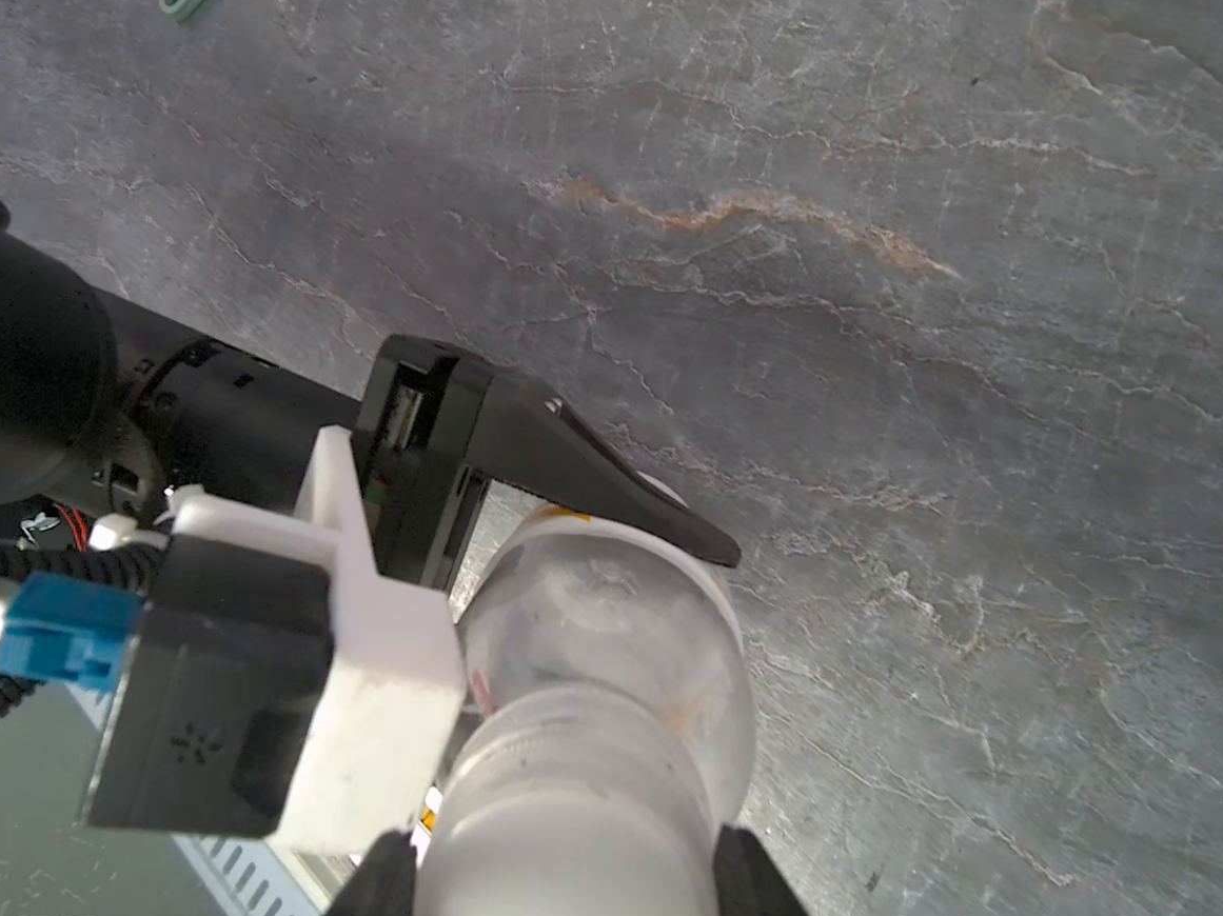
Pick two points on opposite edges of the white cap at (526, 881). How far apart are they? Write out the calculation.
Actual span ~ 3.6 cm
Opposite edges: (418, 884), (712, 878)
Span in the image = sqrt((712 - 418)**2 + (884 - 878)**2) = 294 px
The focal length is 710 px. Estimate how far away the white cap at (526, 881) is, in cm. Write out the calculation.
Distance = focal length * actual span / span in the image = 710 * 3.6 / 294 = 8.7 cm
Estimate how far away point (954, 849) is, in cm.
26.5
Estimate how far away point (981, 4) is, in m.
0.282
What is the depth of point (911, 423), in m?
0.279
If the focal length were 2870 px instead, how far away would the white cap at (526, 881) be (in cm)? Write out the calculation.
Distance = focal length * actual span / span in the image = 2870 * 3.6 / 294 = 35.1 cm
